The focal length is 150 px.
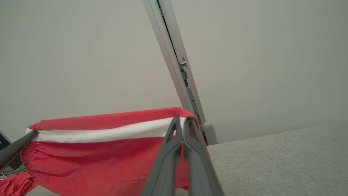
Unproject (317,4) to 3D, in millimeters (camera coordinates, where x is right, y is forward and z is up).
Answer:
(348, 327, 228)

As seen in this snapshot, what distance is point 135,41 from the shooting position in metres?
0.448

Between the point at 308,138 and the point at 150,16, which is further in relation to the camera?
the point at 150,16

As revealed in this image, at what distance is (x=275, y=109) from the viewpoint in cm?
48.5

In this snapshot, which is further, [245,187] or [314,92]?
[314,92]

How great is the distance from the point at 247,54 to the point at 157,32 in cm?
26.5

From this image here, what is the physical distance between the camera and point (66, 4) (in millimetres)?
426

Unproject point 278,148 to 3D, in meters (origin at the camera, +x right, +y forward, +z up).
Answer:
(0.195, 0.270, -0.094)

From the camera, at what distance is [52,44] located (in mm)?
492

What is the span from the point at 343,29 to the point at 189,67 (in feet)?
1.359

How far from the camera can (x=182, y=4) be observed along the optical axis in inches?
15.34

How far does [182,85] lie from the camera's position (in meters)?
0.505

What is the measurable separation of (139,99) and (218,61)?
298 millimetres

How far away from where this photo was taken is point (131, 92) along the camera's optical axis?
0.536m

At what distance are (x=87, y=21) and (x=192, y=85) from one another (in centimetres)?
37.1

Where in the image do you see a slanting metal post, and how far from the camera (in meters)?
[169, 53], 0.456 meters

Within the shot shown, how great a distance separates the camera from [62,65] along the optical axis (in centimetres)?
52.6

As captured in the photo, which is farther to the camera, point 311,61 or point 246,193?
point 311,61

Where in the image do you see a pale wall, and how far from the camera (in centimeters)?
(274,47), 39.4 centimeters
